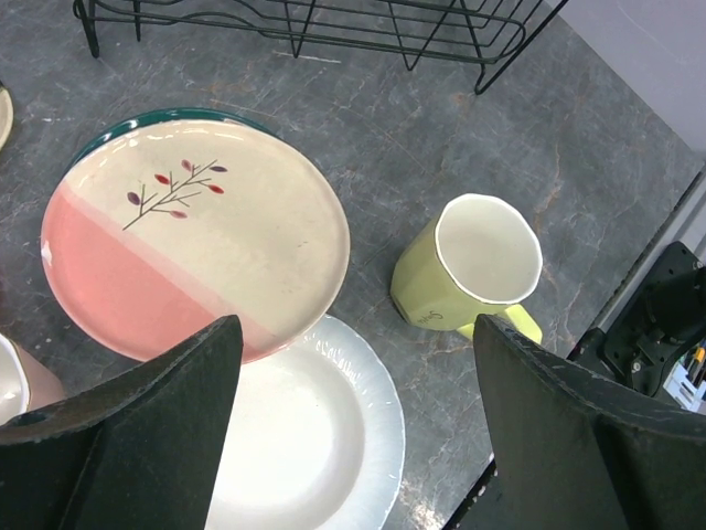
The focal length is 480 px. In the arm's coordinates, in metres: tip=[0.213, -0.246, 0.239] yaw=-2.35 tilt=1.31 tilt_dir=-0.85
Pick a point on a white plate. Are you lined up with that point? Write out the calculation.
White plate: pixel (309, 475)
Spot straight below the gripper: (274, 413)
Error right in the picture ~ 0.027 m
Error up in the picture ~ -0.040 m
Picture right, in the arm's axes = (cos(yaw), sin(yaw)) = (cos(-2.35), sin(-2.35)) = (-0.703, -0.711)
Picture up, in the arm's axes = (-sin(yaw), cos(yaw)) = (0.711, -0.703)
Move = error right * picture right + error up * picture up = 0.027 * (-0.703, -0.711) + (-0.040) * (0.711, -0.703) = (-0.047, 0.009) m
Target = tip + move = (0.213, -0.246) + (-0.047, 0.009) = (0.166, -0.237) m
Length of the move = sqrt((-0.047)**2 + 0.009**2) = 0.048 m
Lined up (within 0.02 m)? 0.048 >= 0.02, so no
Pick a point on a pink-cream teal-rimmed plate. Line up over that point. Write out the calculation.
Pink-cream teal-rimmed plate: pixel (195, 232)
Spot straight below the gripper: (274, 413)
Error right in the picture ~ -0.069 m
Error up in the picture ~ 0.121 m
Picture right, in the arm's axes = (cos(yaw), sin(yaw)) = (cos(-2.35), sin(-2.35)) = (-0.703, -0.711)
Picture up, in the arm's axes = (-sin(yaw), cos(yaw)) = (0.711, -0.703)
Move = error right * picture right + error up * picture up = -0.069 * (-0.703, -0.711) + 0.121 * (0.711, -0.703) = (0.135, -0.036) m
Target = tip + move = (0.213, -0.246) + (0.135, -0.036) = (0.348, -0.282) m
Length of the move = sqrt(0.135**2 + (-0.036)**2) = 0.140 m
Lined up already (within 0.02 m)? 0.140 >= 0.02, so no
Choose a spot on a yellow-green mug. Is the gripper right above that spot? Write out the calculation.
Yellow-green mug: pixel (468, 267)
Spot straight below the gripper: (274, 413)
Error right in the picture ~ 0.134 m
Error up in the picture ~ 0.105 m
Picture right, in the arm's axes = (cos(yaw), sin(yaw)) = (cos(-2.35), sin(-2.35)) = (-0.703, -0.711)
Picture up, in the arm's axes = (-sin(yaw), cos(yaw)) = (0.711, -0.703)
Move = error right * picture right + error up * picture up = 0.134 * (-0.703, -0.711) + 0.105 * (0.711, -0.703) = (-0.020, -0.169) m
Target = tip + move = (0.213, -0.246) + (-0.020, -0.169) = (0.193, -0.415) m
Length of the move = sqrt((-0.020)**2 + (-0.169)**2) = 0.170 m
Lined up (within 0.02 m)? 0.170 >= 0.02, so no
